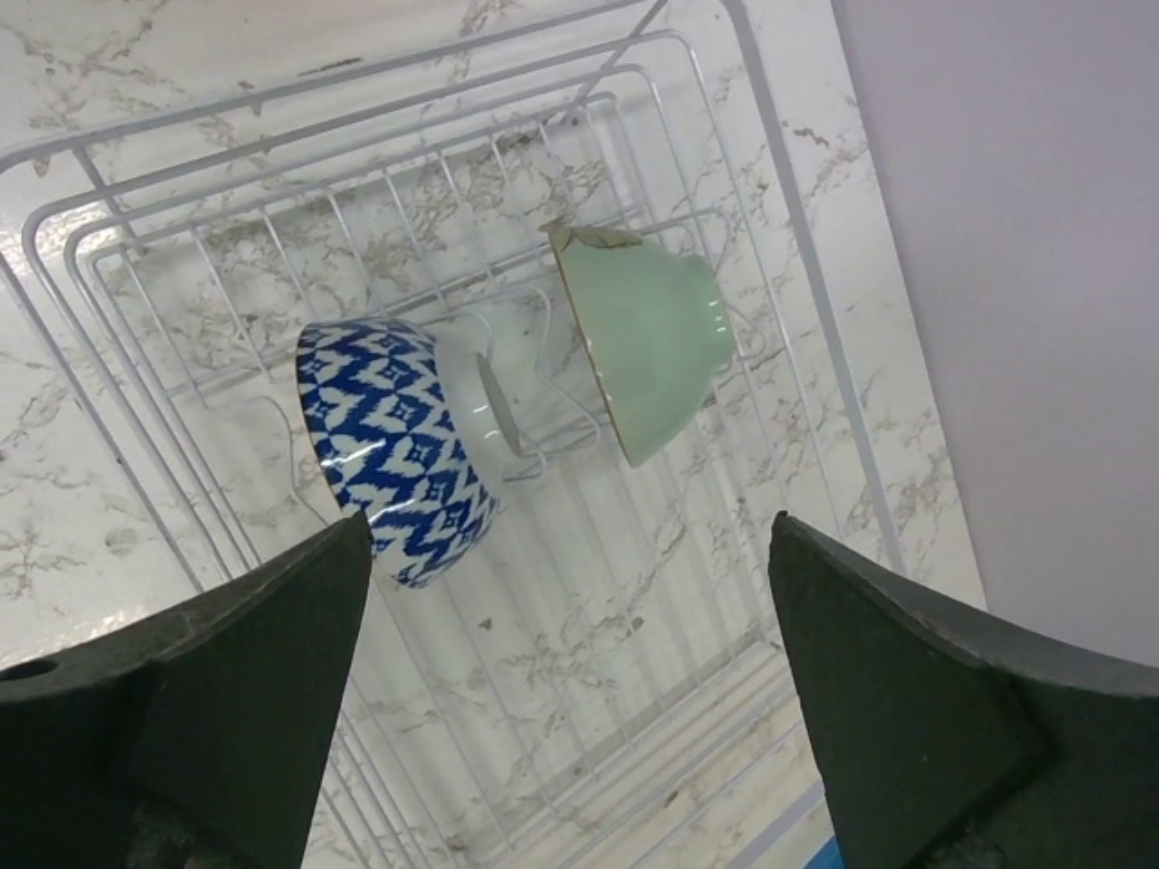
What is the depth value of the zigzag bowl at (x=401, y=455) (inches)? Use a full sentence.
Answer:
From where the picture was taken, the zigzag bowl at (x=401, y=455) is about 9.6 inches away.
How far should the jaws open to grab the zigzag bowl at (x=401, y=455) (inches)? Use a full sentence.
Answer:
The zigzag bowl at (x=401, y=455) is approximately 1.9 inches in width.
Please tell me how long the zigzag bowl at (x=401, y=455) is. Use inches. Use a full sentence.
Answer:
In the real world, the longest dimension of the zigzag bowl at (x=401, y=455) is about 4.0 inches.
Quick check: how far is the zigzag bowl at (x=401, y=455) from the pale green bowl at (x=652, y=346) (inches)? Use a full sentence.
Answer:
The zigzag bowl at (x=401, y=455) and the pale green bowl at (x=652, y=346) sit about 4.6 inches from each other.
